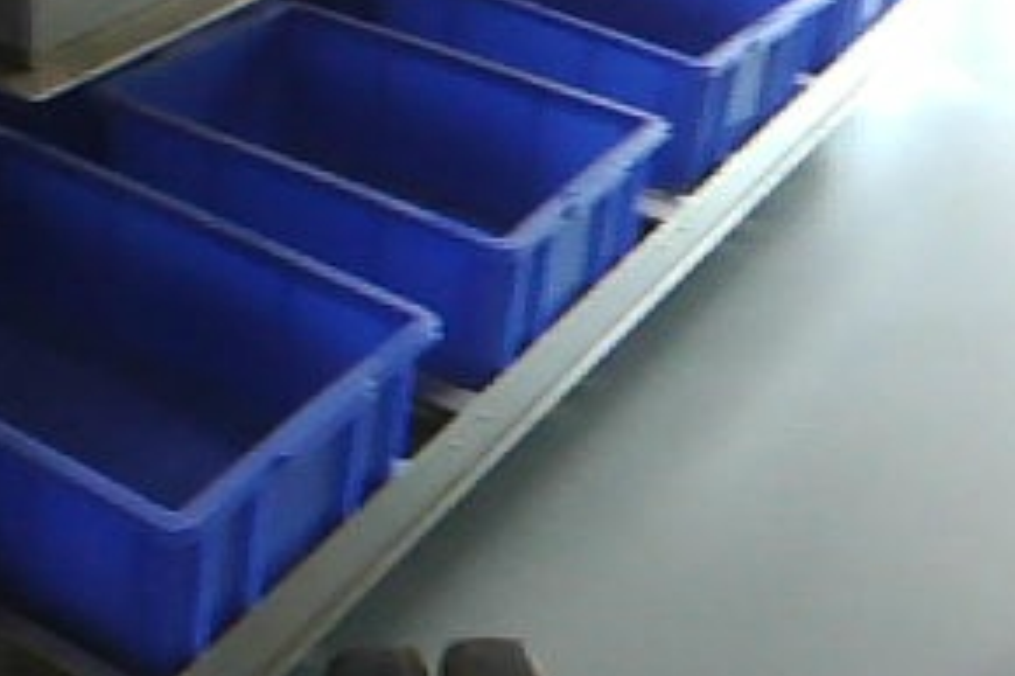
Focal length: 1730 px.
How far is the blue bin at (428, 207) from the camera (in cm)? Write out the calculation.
Real size ≈ 51.7 cm
Opposite edges: (112, 102), (606, 267)
Size in the image = √((606 - 112)² + (267 - 102)²) = 521 px
Depth = focal length × real size / size in the image = 1730 × 51.7 / 521 = 171.7 cm
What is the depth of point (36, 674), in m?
1.266
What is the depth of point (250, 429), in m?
1.498
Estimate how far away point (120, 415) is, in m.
1.532
